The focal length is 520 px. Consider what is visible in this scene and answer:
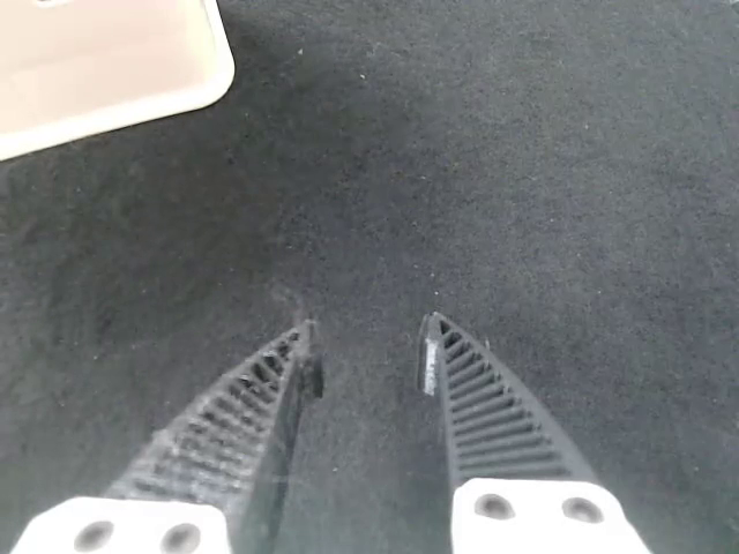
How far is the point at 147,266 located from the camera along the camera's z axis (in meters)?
0.189

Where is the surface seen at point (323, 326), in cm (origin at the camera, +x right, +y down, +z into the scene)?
(-1.3, 2.0, 18.0)

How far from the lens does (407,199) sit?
197 mm

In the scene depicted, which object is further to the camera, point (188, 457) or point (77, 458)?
point (77, 458)

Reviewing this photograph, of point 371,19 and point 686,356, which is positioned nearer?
point 686,356

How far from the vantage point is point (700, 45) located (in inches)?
8.66

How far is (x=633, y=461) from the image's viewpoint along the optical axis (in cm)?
16.2

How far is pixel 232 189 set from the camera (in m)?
0.200

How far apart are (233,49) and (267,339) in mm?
128

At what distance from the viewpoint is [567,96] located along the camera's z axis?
8.33 inches

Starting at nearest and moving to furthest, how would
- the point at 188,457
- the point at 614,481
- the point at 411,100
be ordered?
1. the point at 188,457
2. the point at 614,481
3. the point at 411,100

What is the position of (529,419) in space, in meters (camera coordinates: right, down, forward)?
(0.032, 0.029, 0.102)

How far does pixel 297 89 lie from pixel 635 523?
0.193m

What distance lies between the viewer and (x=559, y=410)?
0.550 ft

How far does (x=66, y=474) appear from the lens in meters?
0.164

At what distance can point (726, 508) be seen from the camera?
0.157 metres

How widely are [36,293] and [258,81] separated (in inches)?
4.60

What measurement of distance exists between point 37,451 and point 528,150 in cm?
20.0

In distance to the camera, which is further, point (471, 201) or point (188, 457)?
point (471, 201)

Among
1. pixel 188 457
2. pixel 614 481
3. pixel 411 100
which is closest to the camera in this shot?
pixel 188 457

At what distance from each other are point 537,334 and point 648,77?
121 mm

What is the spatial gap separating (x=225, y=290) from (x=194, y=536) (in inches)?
4.72

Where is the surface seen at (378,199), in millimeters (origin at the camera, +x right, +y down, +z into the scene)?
(6, -26, 197)
